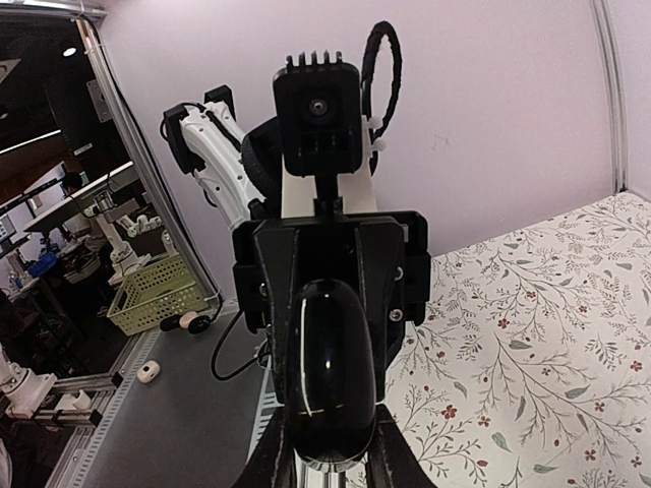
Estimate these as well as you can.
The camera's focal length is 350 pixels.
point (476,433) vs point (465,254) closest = point (476,433)
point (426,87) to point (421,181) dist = 18.4 centimetres
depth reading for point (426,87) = 58.6 centimetres
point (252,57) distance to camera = 56.2 centimetres
